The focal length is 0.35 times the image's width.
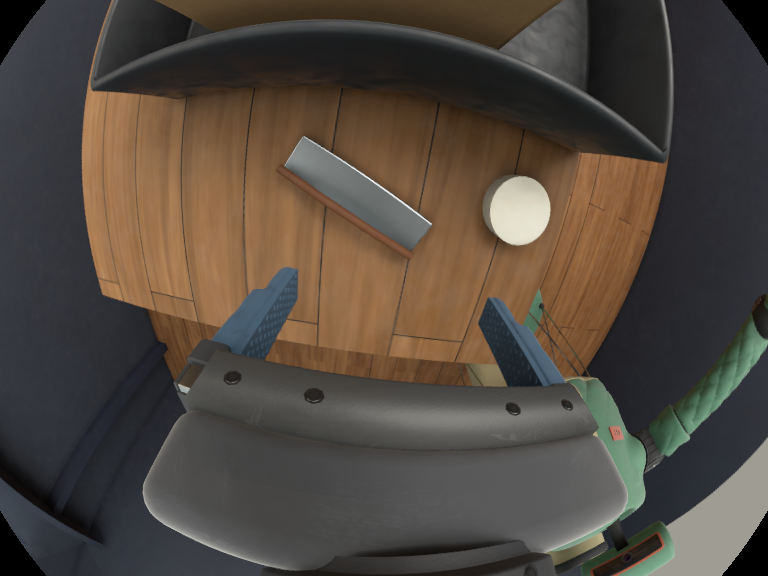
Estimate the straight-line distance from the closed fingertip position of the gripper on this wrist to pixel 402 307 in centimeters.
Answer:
28.3

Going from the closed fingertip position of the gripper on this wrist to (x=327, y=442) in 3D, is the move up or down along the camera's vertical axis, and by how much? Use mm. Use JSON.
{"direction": "down", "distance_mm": 26}

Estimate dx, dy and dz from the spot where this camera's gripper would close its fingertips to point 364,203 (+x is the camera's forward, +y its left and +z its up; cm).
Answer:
(19.7, 3.2, 12.0)

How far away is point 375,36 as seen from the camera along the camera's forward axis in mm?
129

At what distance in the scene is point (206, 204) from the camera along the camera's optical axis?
0.349 metres

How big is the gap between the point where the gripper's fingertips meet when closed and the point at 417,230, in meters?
0.235

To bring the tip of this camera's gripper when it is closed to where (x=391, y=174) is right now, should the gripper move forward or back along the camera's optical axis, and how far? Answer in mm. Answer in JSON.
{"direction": "forward", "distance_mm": 186}

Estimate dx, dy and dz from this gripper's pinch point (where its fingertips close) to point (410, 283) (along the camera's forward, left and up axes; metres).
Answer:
(0.261, -0.036, 0.013)

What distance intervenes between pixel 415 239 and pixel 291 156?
209 millimetres

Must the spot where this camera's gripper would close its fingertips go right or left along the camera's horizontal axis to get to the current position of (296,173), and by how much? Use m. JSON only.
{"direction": "left", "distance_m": 0.125}

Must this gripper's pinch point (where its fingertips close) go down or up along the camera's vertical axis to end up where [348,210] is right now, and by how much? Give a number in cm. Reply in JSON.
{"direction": "up", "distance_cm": 11.2}

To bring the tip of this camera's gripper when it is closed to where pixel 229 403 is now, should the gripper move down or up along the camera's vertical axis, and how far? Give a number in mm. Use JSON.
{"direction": "down", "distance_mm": 20}

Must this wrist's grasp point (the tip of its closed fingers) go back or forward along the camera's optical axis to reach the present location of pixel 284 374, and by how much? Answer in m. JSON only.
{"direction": "back", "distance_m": 0.093}

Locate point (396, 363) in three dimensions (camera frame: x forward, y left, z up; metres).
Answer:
(1.515, -0.073, -0.440)

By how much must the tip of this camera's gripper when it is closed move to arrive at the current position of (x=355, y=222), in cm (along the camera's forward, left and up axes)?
(17.7, 4.2, 8.9)

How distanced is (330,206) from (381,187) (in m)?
0.074

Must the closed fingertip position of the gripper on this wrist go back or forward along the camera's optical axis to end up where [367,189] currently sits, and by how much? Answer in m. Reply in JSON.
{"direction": "forward", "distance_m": 0.188}

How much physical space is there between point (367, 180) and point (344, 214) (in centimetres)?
5.8

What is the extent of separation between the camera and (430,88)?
0.236 m

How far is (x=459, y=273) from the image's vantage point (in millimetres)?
405
